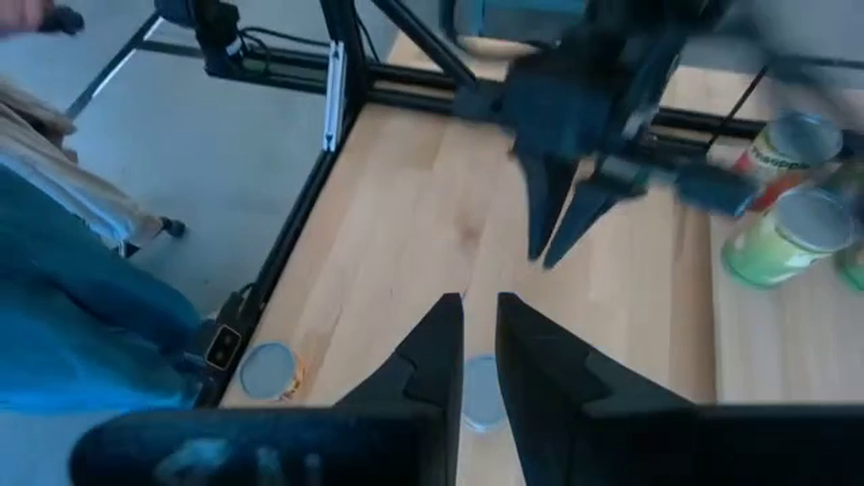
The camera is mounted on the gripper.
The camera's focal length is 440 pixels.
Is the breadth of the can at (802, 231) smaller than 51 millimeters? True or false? false
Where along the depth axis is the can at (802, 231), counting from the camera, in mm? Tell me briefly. Looks like 399 millimeters.
